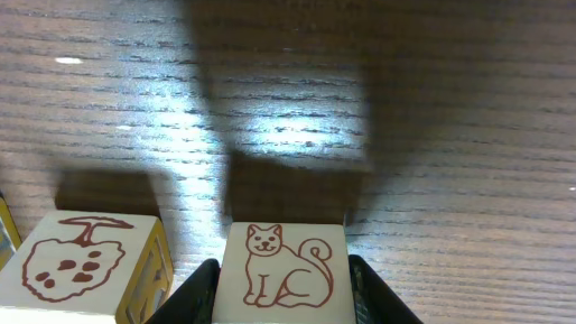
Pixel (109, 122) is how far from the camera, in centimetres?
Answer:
8.2 cm.
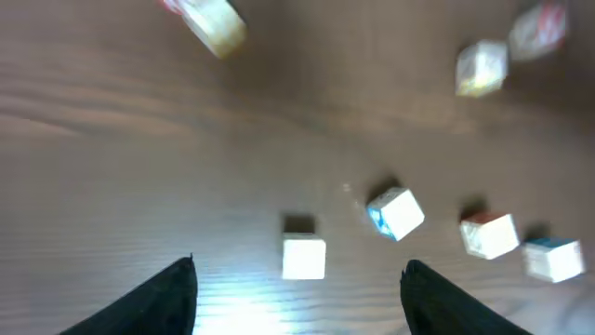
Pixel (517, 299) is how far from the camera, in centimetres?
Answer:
30.3 cm.
